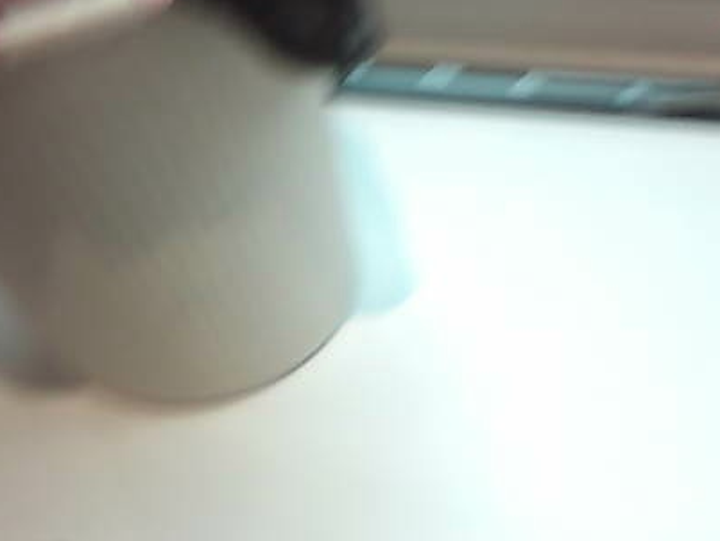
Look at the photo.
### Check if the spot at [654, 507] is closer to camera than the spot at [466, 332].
yes

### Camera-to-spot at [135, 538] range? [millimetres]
411 mm

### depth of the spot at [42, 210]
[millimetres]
322 mm

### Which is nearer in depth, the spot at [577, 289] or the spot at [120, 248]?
the spot at [120, 248]

